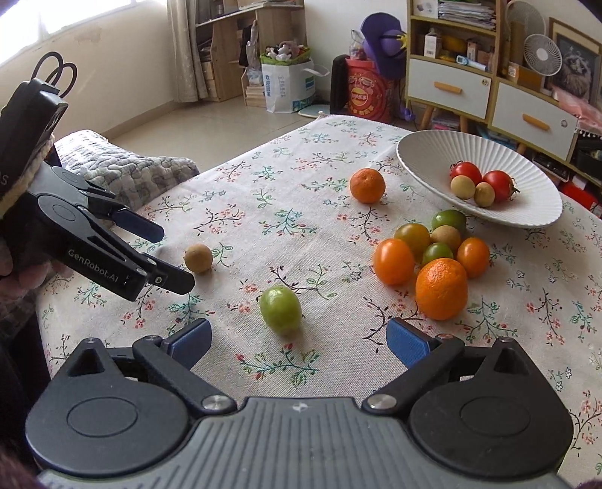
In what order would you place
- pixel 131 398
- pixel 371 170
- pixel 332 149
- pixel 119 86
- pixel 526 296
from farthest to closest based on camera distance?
pixel 119 86 → pixel 332 149 → pixel 371 170 → pixel 526 296 → pixel 131 398

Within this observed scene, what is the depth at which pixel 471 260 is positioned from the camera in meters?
0.19

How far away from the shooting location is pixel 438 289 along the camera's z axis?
161mm

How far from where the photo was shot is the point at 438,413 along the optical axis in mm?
48

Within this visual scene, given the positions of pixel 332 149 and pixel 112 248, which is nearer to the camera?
pixel 112 248

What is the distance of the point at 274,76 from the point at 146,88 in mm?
1141

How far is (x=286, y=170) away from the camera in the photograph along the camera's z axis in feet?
1.12

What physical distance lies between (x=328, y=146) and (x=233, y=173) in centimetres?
14.2

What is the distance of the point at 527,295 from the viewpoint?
17.7cm

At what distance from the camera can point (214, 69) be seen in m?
1.69

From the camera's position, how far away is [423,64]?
852 millimetres

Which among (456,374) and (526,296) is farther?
(526,296)

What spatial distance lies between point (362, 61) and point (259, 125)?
639mm

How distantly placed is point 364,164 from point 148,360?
32.8 centimetres

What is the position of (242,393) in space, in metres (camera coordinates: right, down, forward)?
(-0.034, 0.083, 0.153)

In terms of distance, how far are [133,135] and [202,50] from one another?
829mm

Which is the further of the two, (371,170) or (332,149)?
(332,149)

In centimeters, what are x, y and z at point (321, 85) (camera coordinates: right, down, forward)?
(13.8, -101.0, 144.0)

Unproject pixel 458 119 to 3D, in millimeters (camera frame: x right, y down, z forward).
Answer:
(685, -583, 954)

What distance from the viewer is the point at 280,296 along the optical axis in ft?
0.58

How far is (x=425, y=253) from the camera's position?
0.661 feet

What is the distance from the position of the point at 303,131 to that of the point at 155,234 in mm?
302

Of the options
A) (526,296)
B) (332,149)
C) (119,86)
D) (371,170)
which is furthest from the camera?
(119,86)
